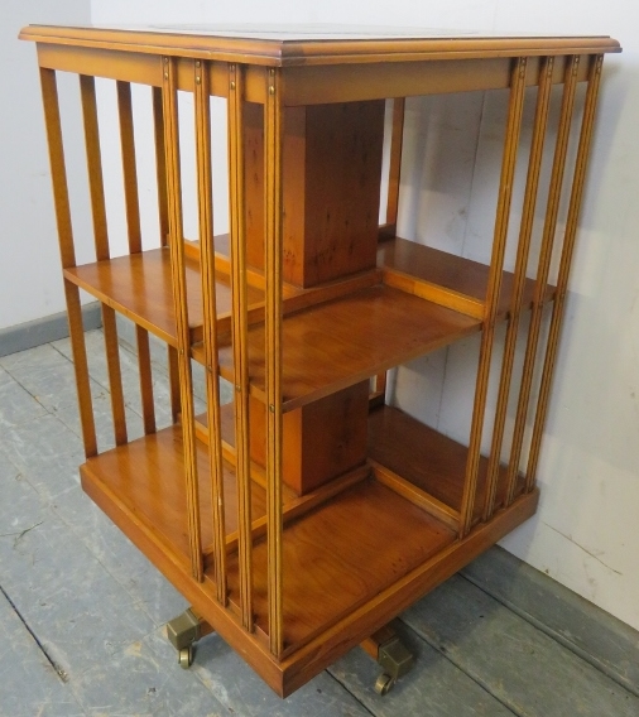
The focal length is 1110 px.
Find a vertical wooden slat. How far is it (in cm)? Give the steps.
Pixel: (274, 352)
Endpoints: (274, 70), (274, 650)
Size in pixels = 650 - 70 = 580 px
Actual size: about 62.5 cm
Distance from the camera = focal length * actual size / size in pixels = 1110 * 62.5 / 580 = 119.6 cm
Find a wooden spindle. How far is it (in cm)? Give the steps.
Pixel: (240, 341)
Endpoints: (232, 65), (248, 629)
Size in pixels = sqrt((248 - 232)^2 + (629 - 65)^2) = 564 px
Actual size: about 62.0 cm
Distance from the camera = focal length * actual size / size in pixels = 1110 * 62.0 / 564 = 122.0 cm
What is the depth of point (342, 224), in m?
1.512
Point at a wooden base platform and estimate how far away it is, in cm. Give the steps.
Pixel: (316, 539)
Endpoints: (85, 490), (532, 513)
Size in pixels = sqrt((532 - 85)^2 + (513 - 490)^2) = 448 px
Actual size: about 62.8 cm
Distance from the camera = focal length * actual size / size in pixels = 1110 * 62.8 / 448 = 155.6 cm
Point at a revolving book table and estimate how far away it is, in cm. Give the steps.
Pixel: (313, 318)
Endpoints: (303, 682), (313, 30)
Size in pixels = sqrt((313 - 303)^2 + (682 - 30)^2) = 652 px
Actual size: about 86.5 cm
Distance from the camera = focal length * actual size / size in pixels = 1110 * 86.5 / 652 = 147.3 cm
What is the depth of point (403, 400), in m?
1.894
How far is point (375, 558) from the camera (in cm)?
152.4
